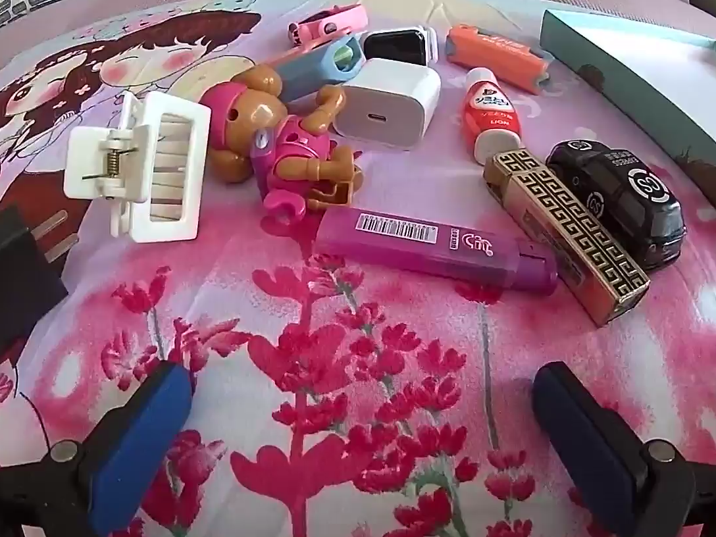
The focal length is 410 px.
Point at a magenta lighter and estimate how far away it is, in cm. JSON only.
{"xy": [362, 235], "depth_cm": 13.0}
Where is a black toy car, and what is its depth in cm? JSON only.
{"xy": [622, 193], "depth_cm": 12.3}
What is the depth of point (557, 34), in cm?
23.6
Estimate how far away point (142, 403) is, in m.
0.08
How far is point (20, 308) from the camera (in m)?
0.11
